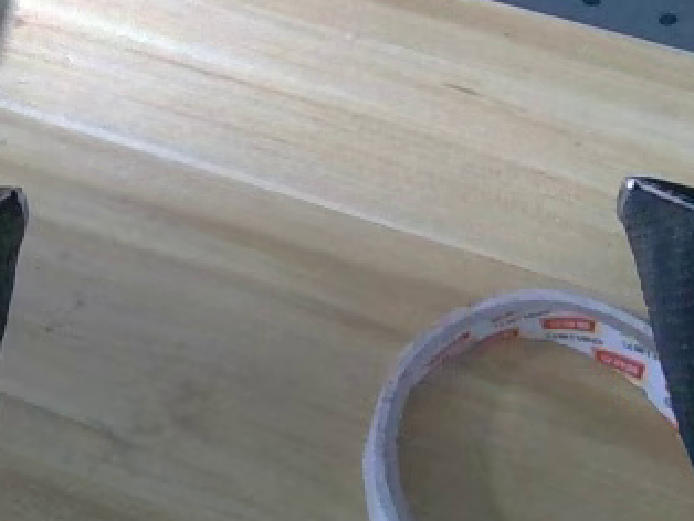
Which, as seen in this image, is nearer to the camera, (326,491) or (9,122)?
(326,491)

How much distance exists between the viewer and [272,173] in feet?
0.87

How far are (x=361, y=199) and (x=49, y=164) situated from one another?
0.10m

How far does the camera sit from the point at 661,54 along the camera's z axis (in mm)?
299

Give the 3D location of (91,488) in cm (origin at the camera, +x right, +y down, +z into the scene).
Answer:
(-6.3, 5.6, 21.4)

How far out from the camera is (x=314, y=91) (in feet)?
0.93

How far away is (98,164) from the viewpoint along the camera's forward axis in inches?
10.26

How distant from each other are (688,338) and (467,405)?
0.469ft

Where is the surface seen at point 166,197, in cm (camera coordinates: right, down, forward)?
(-5.5, -1.9, 25.7)

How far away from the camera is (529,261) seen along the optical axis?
257 millimetres

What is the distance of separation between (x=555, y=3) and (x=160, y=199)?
0.16 m

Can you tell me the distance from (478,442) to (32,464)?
11.2 cm

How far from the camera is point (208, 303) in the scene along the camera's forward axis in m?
0.24

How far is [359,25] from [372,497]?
0.17 metres

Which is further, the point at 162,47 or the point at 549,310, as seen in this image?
the point at 162,47

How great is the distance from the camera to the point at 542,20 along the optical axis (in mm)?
304

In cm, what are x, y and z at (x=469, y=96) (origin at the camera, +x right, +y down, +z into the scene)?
(4.0, -5.4, 28.6)

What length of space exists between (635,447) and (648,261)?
0.469ft

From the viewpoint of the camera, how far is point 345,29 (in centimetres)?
29.6

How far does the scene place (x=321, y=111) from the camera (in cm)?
27.8

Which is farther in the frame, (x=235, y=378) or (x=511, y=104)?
(x=511, y=104)
